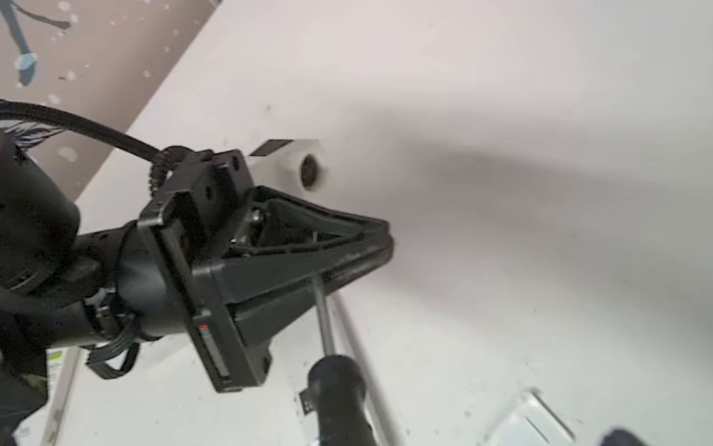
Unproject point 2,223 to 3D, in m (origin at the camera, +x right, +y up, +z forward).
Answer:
(-0.158, 0.000, 0.247)

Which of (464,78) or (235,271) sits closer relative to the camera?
(235,271)

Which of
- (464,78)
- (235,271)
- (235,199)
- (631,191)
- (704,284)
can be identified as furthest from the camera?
(464,78)

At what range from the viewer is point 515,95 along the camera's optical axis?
0.506 m

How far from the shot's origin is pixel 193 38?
888 mm

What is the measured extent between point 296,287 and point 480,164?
26.5 centimetres

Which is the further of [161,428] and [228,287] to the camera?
[161,428]

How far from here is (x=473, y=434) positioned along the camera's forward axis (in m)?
0.392

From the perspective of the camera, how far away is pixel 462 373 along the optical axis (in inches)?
16.24

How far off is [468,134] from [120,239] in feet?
1.043

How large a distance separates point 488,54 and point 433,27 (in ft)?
0.268

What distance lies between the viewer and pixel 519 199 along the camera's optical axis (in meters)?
0.458

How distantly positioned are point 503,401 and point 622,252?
0.399 feet

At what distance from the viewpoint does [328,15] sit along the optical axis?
69.1 cm

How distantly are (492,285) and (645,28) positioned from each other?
24.4 cm

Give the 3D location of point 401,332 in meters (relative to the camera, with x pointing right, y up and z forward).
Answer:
(0.031, -0.072, 0.446)

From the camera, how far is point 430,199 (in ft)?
1.617

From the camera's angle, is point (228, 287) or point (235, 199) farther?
point (235, 199)

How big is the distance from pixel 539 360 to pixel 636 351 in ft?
0.184

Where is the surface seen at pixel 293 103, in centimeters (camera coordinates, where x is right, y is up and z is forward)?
(-7.2, 12.9, 63.6)

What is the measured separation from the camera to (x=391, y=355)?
44.1 cm

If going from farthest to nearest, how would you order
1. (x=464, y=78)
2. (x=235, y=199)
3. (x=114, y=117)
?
1. (x=114, y=117)
2. (x=464, y=78)
3. (x=235, y=199)

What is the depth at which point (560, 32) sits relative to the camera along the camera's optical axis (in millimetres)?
519
